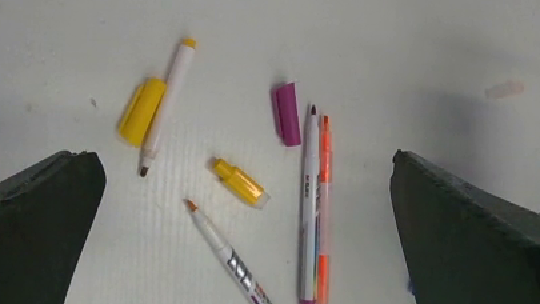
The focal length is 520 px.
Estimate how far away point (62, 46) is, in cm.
29.7
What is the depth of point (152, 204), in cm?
31.1
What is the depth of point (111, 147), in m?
0.304
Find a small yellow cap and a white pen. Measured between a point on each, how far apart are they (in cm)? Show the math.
Small yellow cap: at (139, 114), depth ≈ 30.5 cm
White pen: at (184, 58), depth ≈ 32.0 cm
Offset in the image plane ≈ 4.2 cm
Depth offset = 32.0 - 30.5 = 1.5 cm
Total distance = √(offset in the image plane² + depth offset²) = √(4.2² + 1.5²) = 4.5 cm
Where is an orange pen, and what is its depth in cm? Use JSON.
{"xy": [323, 227], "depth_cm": 34.9}
